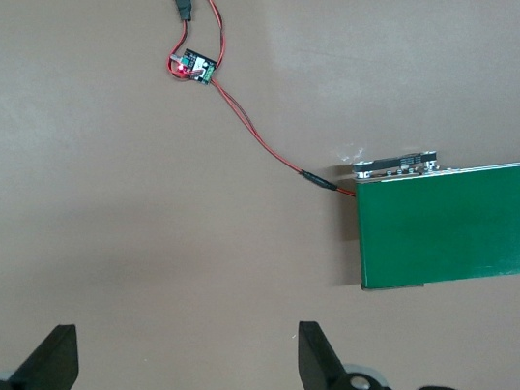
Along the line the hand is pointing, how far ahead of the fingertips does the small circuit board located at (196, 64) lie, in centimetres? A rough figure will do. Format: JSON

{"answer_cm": 39}

